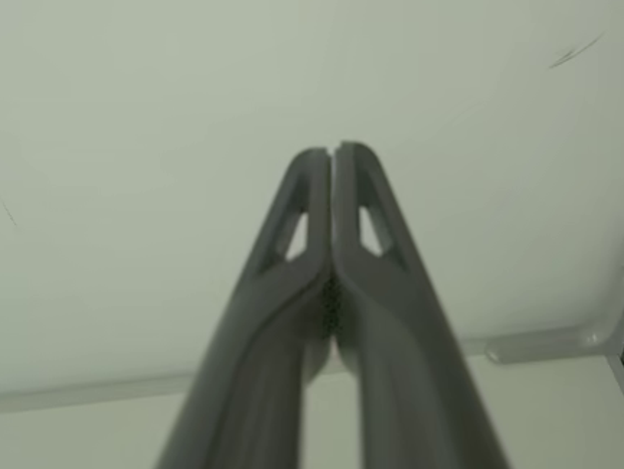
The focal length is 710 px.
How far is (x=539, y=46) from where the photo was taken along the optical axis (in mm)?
748

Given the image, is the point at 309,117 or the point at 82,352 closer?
the point at 309,117

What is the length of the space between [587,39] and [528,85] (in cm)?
7.7

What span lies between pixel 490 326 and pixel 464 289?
0.324ft

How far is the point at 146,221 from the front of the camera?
0.878 metres

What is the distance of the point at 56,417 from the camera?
1.049 meters

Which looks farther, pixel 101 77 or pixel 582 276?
pixel 582 276

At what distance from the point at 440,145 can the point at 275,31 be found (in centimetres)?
24.5

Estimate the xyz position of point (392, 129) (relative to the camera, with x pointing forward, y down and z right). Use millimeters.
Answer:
(809, -120, 93)

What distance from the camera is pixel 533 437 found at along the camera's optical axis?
98.3 cm

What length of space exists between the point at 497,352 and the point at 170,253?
485 millimetres

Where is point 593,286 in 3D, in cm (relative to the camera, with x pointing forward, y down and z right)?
(103.3, 7.1, 39.6)

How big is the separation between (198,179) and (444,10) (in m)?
0.339

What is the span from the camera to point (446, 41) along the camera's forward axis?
73.3 centimetres

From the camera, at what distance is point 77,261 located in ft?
3.002

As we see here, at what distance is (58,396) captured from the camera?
1076 mm

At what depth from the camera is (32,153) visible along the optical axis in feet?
2.594

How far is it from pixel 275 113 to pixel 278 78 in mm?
45

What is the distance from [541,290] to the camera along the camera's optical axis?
1.033m

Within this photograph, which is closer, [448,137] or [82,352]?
[448,137]

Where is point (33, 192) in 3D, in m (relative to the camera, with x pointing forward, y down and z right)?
(0.829, -0.049, -0.322)
